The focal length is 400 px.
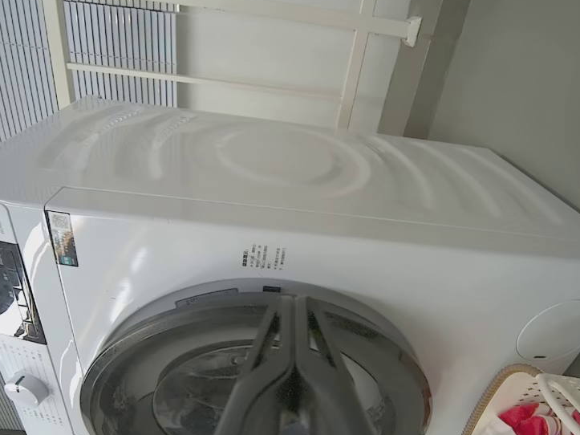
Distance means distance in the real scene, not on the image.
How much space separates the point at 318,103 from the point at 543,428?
116.7 centimetres

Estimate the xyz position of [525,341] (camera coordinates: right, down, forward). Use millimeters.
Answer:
(320, 168, 520)

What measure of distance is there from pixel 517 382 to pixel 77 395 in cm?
62.6

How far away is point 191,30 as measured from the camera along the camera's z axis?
4.277ft

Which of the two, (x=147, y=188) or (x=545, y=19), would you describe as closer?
(x=147, y=188)

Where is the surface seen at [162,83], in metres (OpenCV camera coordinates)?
(-0.426, -0.439, 1.372)

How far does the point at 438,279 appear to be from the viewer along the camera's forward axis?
467 mm

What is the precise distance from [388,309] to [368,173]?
0.226 meters

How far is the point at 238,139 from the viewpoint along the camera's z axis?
69.8cm

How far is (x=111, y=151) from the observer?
0.571 m

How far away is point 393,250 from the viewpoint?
447 mm

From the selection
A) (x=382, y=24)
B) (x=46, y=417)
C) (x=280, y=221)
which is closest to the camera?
(x=280, y=221)

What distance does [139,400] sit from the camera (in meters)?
0.523

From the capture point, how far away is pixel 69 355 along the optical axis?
0.502 metres

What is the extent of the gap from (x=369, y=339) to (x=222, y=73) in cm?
113.9

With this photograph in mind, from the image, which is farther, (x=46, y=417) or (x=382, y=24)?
(x=382, y=24)

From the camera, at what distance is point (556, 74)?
728 mm

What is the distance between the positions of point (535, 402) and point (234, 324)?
44.7cm

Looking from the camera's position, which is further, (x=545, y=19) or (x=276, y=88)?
(x=276, y=88)

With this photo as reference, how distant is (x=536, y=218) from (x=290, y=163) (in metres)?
0.353

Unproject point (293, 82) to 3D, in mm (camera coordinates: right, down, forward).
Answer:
(8, -439, 1373)

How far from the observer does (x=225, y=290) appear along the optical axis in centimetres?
44.6

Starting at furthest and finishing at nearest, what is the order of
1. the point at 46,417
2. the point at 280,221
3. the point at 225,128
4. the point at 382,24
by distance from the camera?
the point at 382,24, the point at 225,128, the point at 46,417, the point at 280,221
